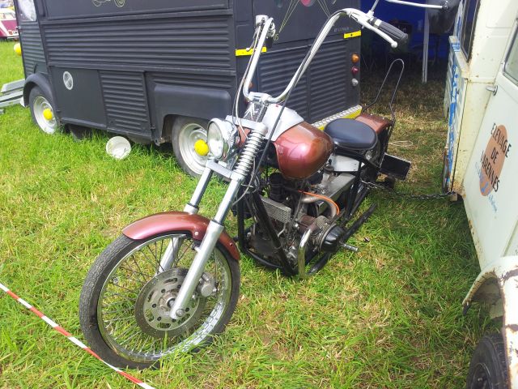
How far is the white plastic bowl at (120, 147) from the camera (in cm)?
467.2
